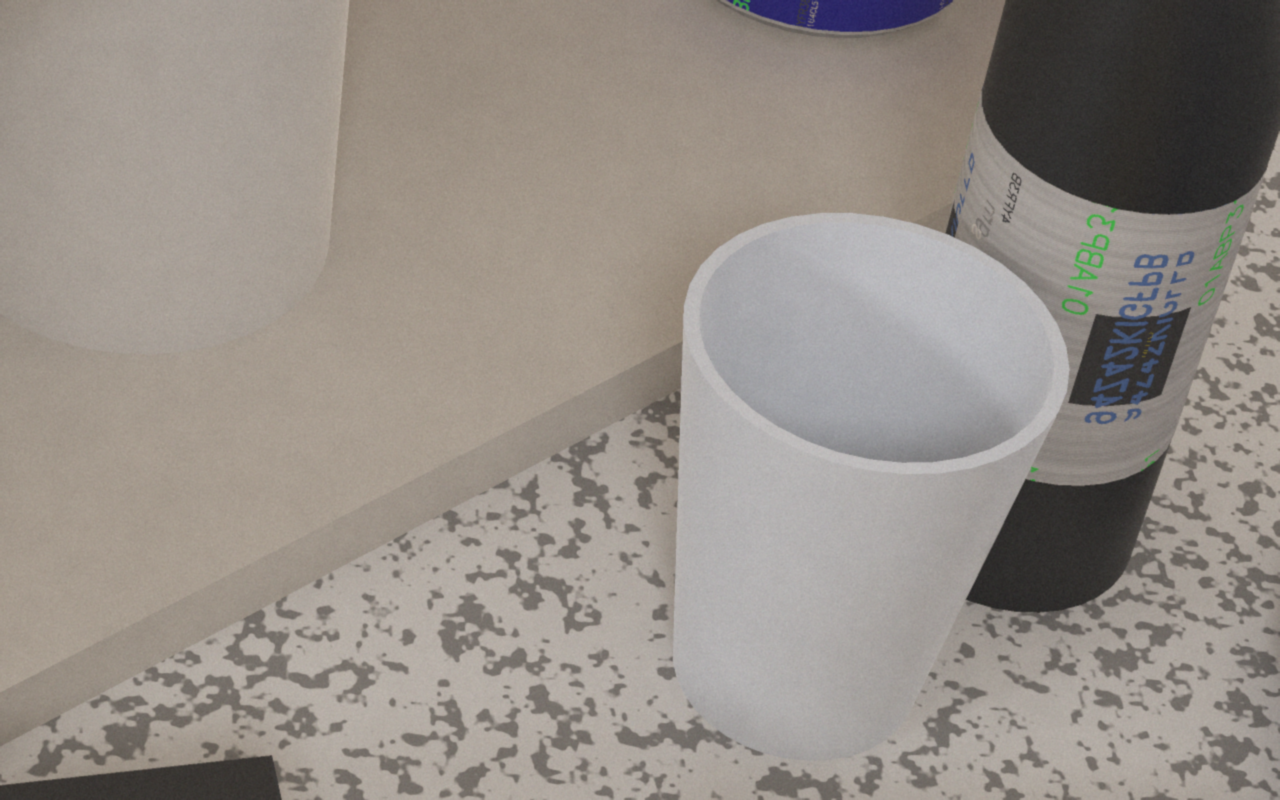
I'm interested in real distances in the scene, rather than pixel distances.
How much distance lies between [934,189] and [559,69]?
0.332ft

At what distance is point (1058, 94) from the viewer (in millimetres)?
578

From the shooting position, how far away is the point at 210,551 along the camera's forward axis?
0.623 meters

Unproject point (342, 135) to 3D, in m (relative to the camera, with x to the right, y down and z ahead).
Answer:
(-0.073, -0.065, 0.732)

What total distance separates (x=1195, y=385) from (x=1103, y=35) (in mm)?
180

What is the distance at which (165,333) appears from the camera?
661 mm

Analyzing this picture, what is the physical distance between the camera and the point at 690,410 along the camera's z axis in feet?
1.897

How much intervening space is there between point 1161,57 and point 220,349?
225 mm

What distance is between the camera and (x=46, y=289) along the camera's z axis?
0.655m

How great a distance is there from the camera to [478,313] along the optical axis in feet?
2.262

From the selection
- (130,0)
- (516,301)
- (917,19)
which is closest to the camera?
(130,0)

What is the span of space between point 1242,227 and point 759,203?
0.158m

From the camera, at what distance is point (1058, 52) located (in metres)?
0.576

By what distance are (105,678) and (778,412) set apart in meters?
0.150

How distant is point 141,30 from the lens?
1.984ft

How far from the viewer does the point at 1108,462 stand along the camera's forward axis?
635 millimetres

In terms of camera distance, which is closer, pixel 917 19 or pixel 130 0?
pixel 130 0

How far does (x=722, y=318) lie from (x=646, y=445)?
0.306 feet

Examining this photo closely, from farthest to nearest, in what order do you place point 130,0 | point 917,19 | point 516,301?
point 917,19 > point 516,301 > point 130,0

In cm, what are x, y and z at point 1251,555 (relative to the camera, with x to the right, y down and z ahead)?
(14.1, 3.6, 68.8)

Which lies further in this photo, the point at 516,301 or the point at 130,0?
the point at 516,301

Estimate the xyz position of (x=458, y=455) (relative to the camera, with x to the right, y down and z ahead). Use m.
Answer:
(-0.040, 0.012, 0.654)

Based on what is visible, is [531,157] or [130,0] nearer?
[130,0]
